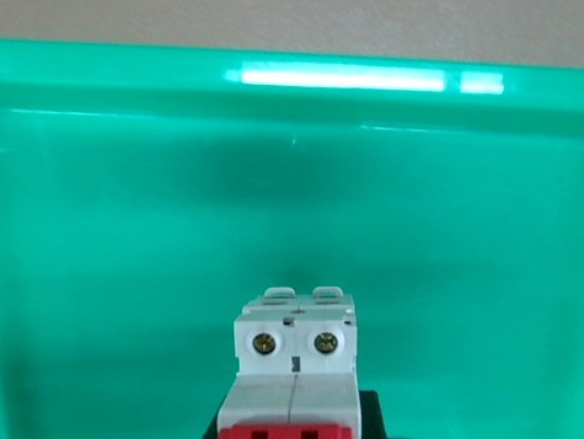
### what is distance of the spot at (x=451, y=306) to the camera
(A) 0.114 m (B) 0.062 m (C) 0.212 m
(C)

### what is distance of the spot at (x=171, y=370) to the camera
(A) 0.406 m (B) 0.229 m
(B)

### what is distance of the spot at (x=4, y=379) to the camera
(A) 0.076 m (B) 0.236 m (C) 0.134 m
(B)

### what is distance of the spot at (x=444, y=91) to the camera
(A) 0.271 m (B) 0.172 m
(B)

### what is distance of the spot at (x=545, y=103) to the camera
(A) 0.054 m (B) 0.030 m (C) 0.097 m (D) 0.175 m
(D)

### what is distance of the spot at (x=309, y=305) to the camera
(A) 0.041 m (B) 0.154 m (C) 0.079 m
(B)

